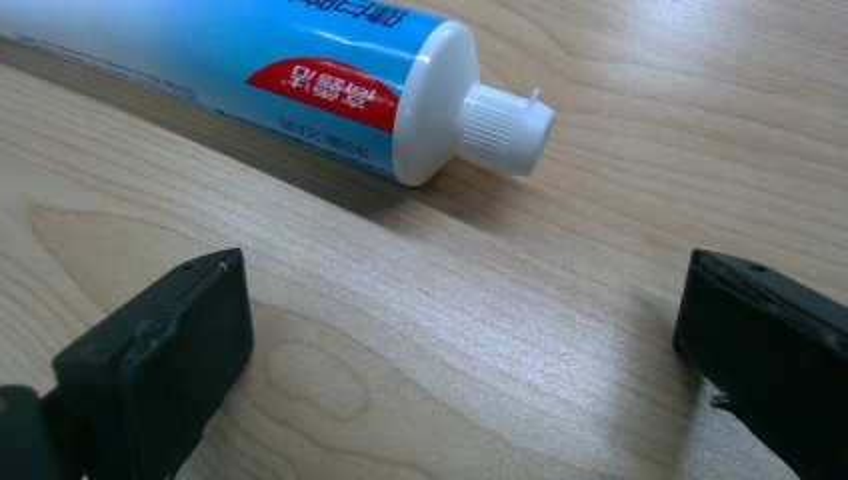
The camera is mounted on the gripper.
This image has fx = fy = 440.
Operator: Can you tell how far the white cap is from the camera? Use centimetres.
Robot: 9.1cm.
Operator: From this photo, how wide is the white cap? Use centimetres.
Robot: 1.9cm.
Operator: Compute the depth of the blue toothpaste tube in camera coordinates. Use centimetres.
Robot: 9.4cm.
